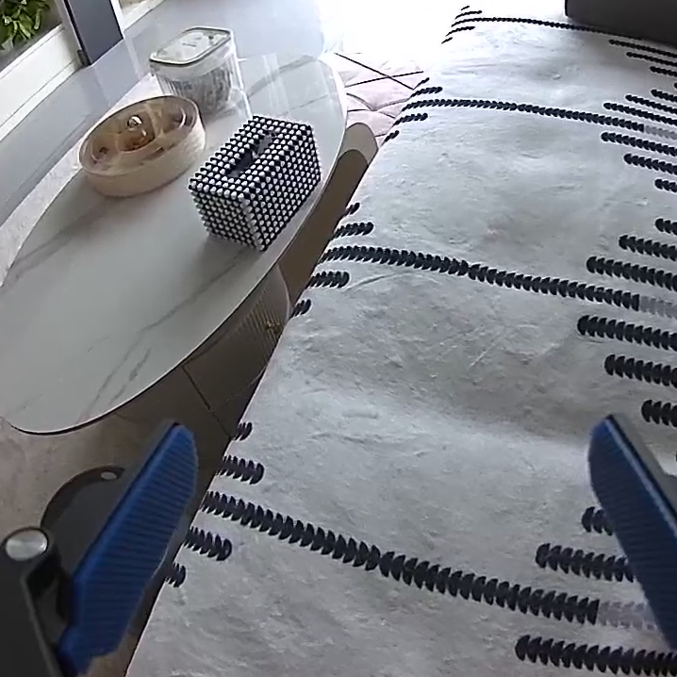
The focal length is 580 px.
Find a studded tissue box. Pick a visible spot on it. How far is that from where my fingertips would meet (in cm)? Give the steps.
Where the fingertips would meet: pixel (390, 424), depth ~ 13.1 cm
Studded tissue box: pixel (258, 178), depth ~ 78.8 cm
Ahead = object depth - fingertip depth = 78.8 - 13.1 = 65.7 cm
Right of the fingertips ~ -18.5 cm
Down from the fingertips ~ -16.8 cm
Straight-line distance = sqrt(ahead**2 + right**2 + down**2) = sqrt(65.7**2 + (-18.5)**2 + (-16.8)**2) = 70.3 cm
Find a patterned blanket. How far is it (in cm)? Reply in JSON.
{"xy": [400, 620], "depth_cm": 47.8}
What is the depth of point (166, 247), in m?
0.870
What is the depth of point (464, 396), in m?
0.636
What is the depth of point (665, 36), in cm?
109.4
